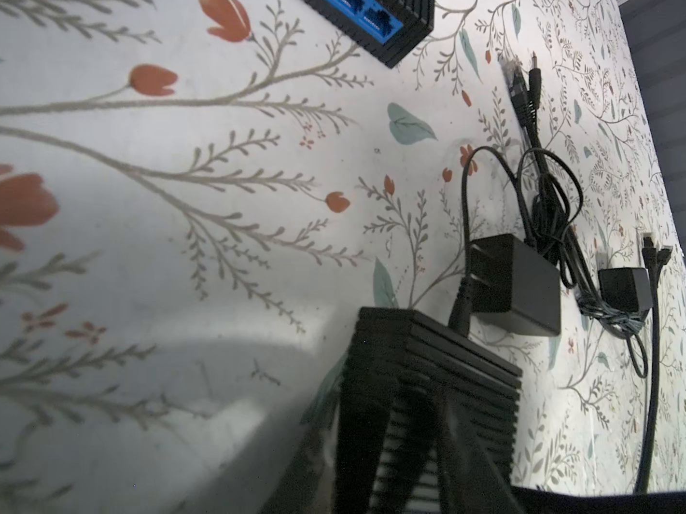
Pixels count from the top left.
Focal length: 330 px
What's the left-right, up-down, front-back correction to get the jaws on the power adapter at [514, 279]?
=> right by 0.06 m / up by 0.00 m / forward by 0.06 m
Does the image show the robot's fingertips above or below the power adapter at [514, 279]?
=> below
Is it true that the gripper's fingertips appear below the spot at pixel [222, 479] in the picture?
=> no
